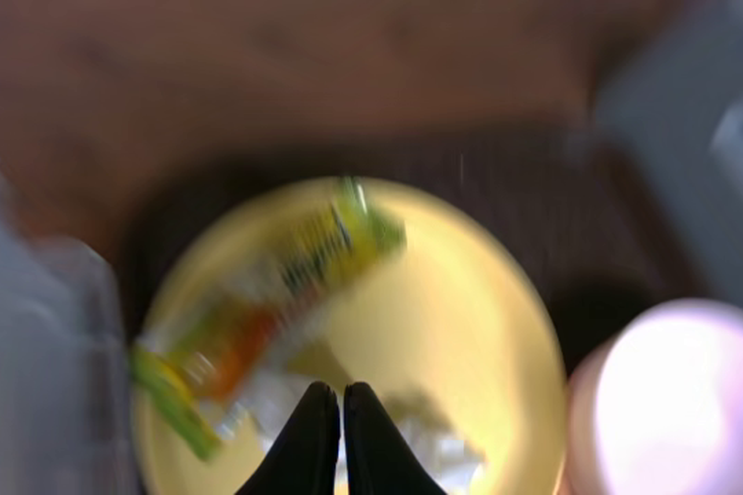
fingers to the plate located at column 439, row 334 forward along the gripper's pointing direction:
114 millimetres
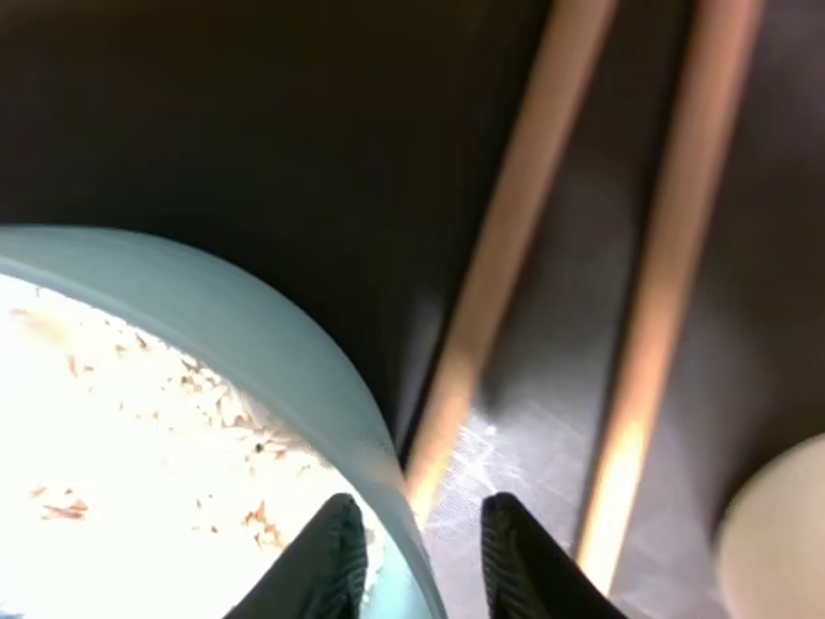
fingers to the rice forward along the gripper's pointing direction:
10 millimetres
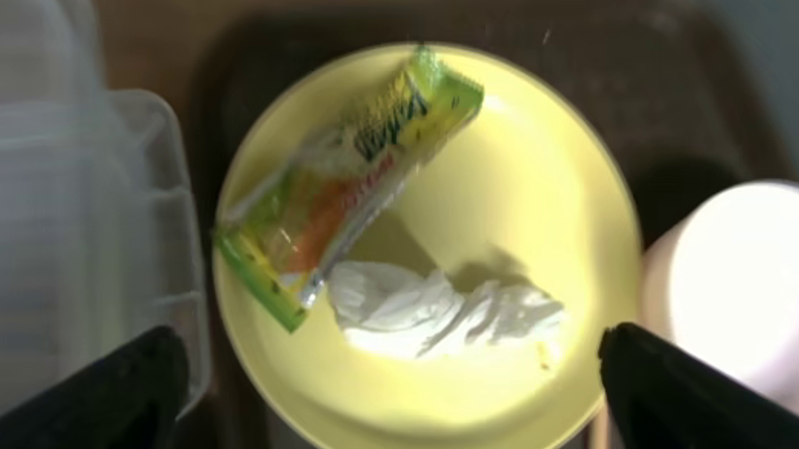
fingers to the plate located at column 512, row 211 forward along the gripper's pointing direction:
144 millimetres
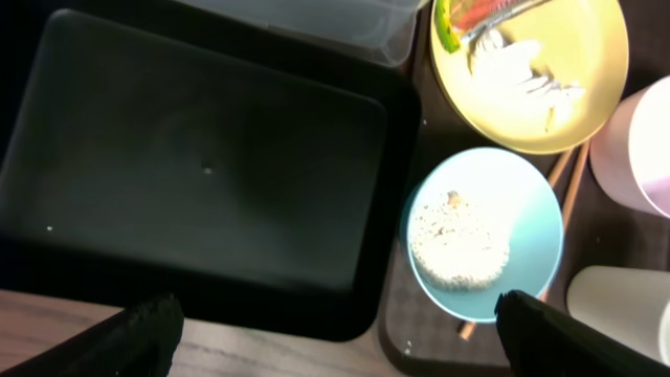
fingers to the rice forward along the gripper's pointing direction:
159 millimetres
